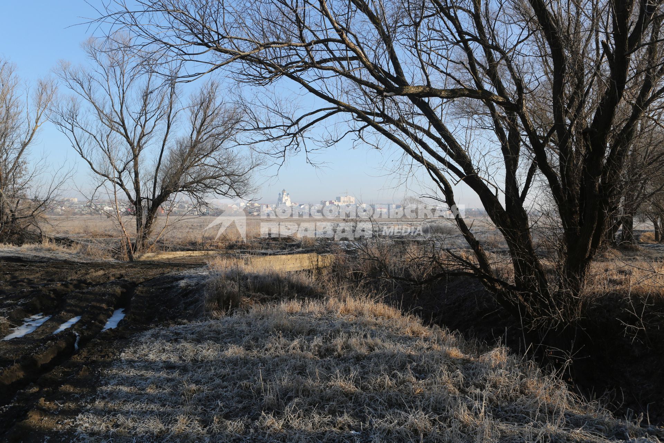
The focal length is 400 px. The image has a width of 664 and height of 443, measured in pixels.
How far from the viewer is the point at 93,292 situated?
307 inches

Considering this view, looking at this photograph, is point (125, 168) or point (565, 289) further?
point (125, 168)

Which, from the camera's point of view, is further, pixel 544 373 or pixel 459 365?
pixel 544 373

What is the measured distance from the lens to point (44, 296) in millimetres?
7270

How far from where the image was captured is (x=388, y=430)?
9.68 feet

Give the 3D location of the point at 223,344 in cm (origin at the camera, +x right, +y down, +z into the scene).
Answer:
(-131, 149, 483)

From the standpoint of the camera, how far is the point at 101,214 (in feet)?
44.3

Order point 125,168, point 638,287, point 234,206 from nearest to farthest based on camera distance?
1. point 638,287
2. point 125,168
3. point 234,206

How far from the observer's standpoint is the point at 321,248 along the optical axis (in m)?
16.2

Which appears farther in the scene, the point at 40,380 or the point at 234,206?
the point at 234,206

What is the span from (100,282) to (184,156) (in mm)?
7814

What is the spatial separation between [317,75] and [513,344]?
4941 millimetres

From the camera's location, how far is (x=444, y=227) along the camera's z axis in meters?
7.04

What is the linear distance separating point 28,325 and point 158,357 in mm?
3039

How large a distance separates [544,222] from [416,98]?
2.38 metres

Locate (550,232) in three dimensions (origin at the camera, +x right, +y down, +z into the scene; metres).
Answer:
(2.94, 0.14, 5.35)

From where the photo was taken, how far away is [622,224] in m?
6.12

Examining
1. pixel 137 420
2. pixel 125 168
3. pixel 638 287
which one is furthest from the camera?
pixel 125 168

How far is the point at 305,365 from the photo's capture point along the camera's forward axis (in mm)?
4039

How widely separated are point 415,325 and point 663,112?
394 cm

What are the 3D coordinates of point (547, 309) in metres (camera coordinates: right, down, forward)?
(2.81, 1.14, 5.17)

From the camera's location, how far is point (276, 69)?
4.98 meters

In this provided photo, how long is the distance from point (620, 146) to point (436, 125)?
2123 mm
